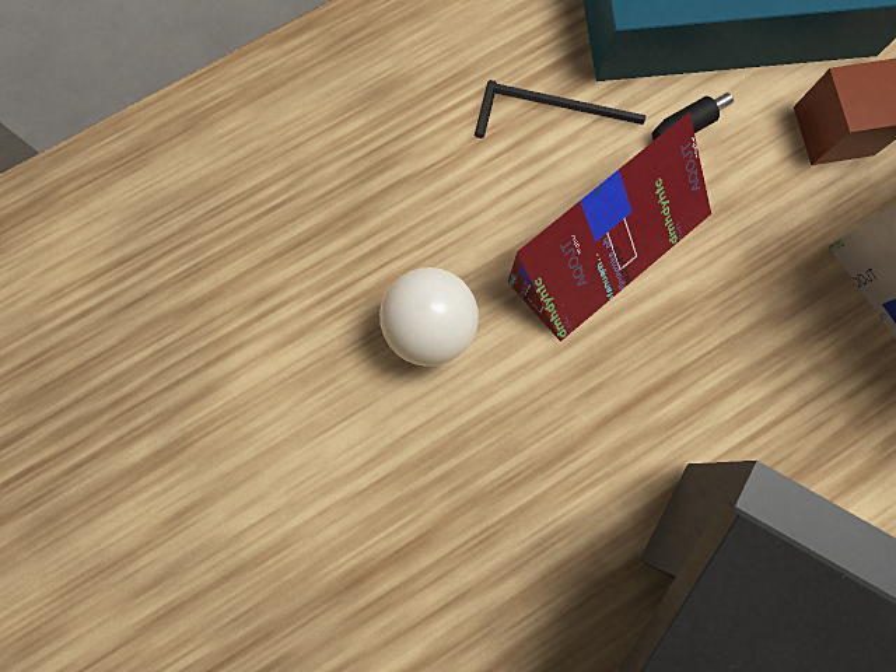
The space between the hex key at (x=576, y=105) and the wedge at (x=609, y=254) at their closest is 0.017 m.
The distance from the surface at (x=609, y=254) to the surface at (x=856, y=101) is 0.118 m.
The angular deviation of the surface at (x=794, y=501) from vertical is 90°.
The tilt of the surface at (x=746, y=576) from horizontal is 16°.
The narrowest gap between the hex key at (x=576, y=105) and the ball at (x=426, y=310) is 0.072 m.
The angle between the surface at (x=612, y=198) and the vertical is 41°.
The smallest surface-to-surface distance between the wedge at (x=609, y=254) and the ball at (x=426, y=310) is 0.019 m.
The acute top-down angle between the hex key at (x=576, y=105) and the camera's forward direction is 77°.
